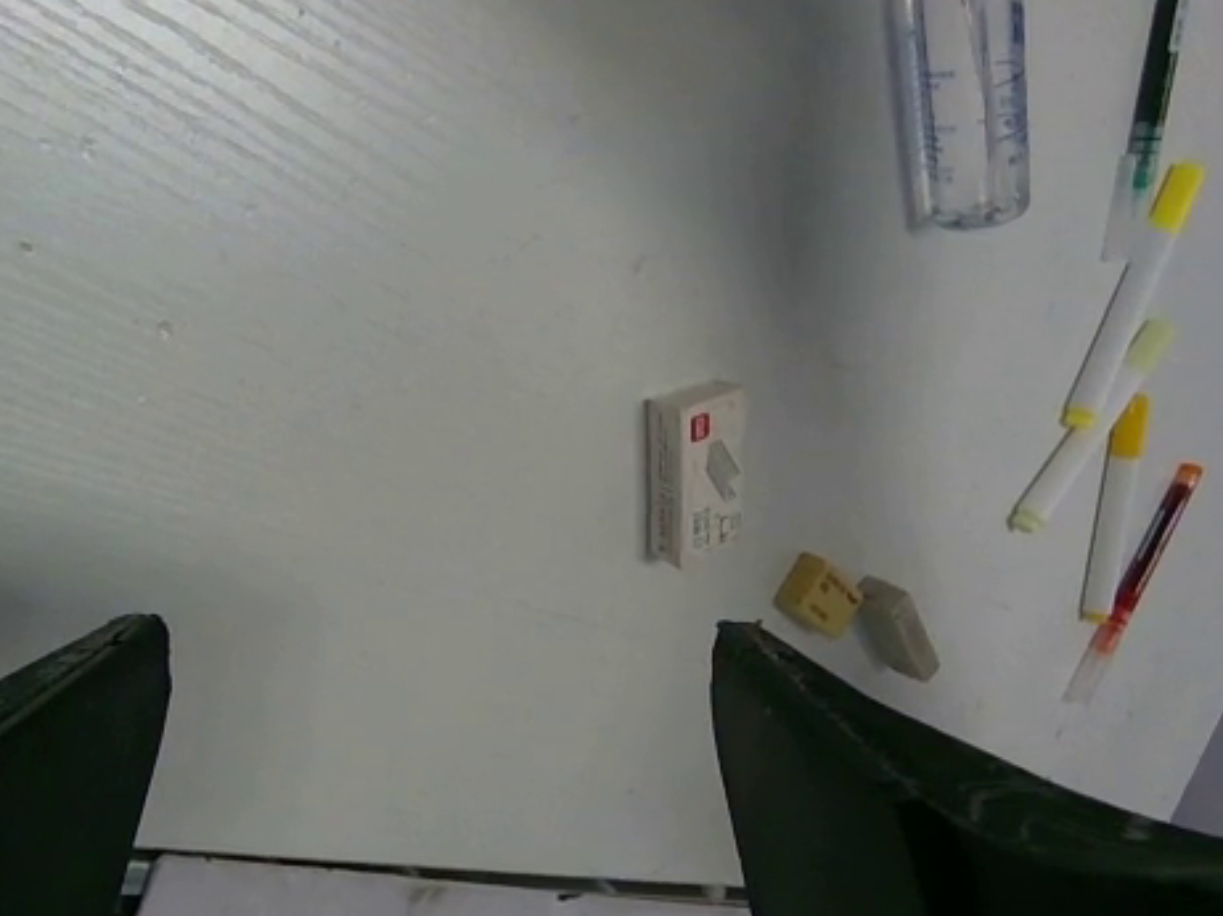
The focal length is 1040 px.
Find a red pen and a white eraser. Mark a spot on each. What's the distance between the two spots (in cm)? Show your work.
Red pen: at (1176, 499), depth ≈ 55.4 cm
White eraser: at (694, 427), depth ≈ 32.3 cm
Gap across the image ≈ 31.1 cm
Depth gap = 55.4 - 32.3 = 23.1 cm
Straight-line distance = √(gap across the image² + depth gap²) = √(31.1² + 23.1²) = 38.7 cm
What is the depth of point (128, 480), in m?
0.248
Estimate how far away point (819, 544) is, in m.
0.401
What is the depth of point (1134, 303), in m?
0.468
